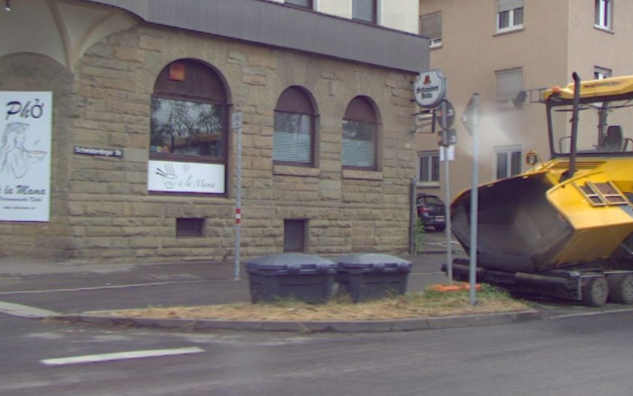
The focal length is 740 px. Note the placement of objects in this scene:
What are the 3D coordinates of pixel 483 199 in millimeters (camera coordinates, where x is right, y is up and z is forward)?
(3008, -28, 13804)

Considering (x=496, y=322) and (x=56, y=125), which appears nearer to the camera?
(x=496, y=322)

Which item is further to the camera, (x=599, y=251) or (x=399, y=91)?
(x=399, y=91)

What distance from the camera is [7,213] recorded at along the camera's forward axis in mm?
14766

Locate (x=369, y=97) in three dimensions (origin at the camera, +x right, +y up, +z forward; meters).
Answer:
(1.43, 2.64, 20.61)

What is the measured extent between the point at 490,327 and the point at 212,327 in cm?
328

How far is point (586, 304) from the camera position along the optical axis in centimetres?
1141

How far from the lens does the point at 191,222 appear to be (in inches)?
753

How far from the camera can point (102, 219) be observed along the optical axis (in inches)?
603

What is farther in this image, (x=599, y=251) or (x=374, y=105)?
(x=374, y=105)

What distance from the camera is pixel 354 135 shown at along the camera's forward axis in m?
22.8

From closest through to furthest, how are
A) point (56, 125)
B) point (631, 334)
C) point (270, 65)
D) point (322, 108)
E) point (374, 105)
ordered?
point (631, 334) < point (56, 125) < point (270, 65) < point (322, 108) < point (374, 105)

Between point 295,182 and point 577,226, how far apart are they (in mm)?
8476

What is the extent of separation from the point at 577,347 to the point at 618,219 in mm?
5026

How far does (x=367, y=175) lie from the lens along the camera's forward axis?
67.1ft

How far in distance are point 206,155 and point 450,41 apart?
638 inches

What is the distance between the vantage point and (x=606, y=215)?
12.1 metres

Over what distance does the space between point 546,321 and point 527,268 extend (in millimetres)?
2325

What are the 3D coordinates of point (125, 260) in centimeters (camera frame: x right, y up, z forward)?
(-393, -124, 1495)

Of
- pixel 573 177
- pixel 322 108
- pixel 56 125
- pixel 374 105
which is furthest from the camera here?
pixel 374 105

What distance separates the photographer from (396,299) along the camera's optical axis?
980cm

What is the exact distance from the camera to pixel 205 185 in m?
17.4

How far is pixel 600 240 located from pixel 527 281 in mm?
1538
